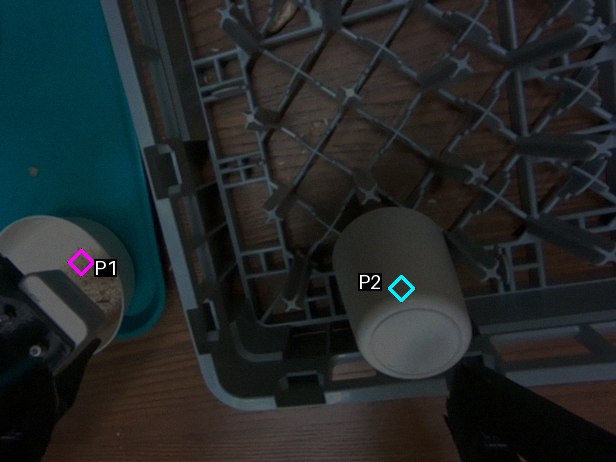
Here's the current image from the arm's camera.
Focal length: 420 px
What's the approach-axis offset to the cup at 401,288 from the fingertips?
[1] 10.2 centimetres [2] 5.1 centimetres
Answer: 1
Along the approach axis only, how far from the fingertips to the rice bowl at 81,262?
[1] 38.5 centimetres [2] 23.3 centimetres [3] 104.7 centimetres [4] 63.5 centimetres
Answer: 2
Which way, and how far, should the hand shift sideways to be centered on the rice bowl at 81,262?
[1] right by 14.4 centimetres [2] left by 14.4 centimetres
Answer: 2
